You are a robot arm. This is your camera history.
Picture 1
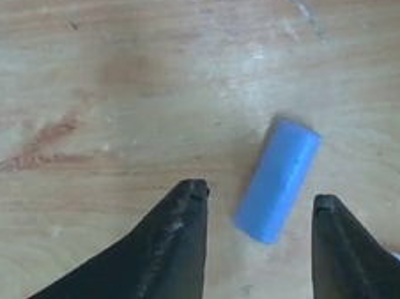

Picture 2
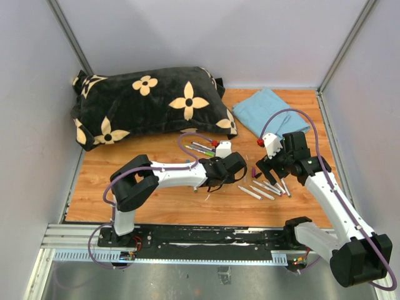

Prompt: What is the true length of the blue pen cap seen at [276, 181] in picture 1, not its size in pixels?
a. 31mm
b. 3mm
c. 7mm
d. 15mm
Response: a

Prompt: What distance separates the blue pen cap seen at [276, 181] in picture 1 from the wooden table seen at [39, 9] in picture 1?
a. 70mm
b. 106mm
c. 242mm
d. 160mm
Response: a

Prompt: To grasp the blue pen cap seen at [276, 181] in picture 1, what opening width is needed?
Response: 12mm

